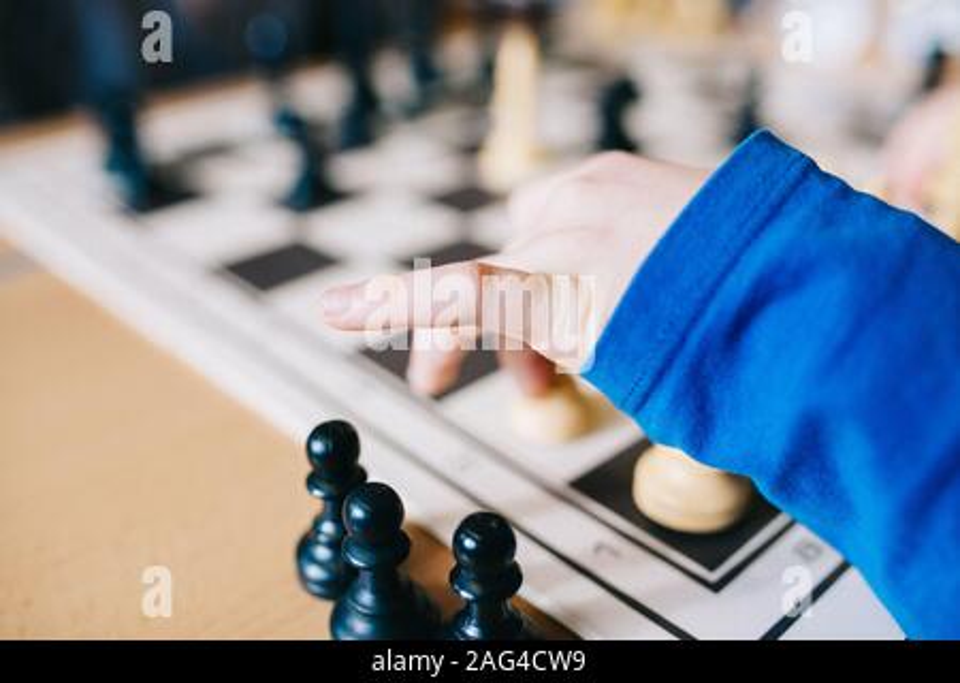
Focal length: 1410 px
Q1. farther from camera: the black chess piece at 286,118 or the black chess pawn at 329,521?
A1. The black chess piece.

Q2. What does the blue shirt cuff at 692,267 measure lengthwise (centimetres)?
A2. About 7.6 cm.

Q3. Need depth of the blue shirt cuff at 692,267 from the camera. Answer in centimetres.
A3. About 34.7 cm.

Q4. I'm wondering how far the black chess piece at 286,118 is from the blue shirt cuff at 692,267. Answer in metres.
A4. About 0.344 m.

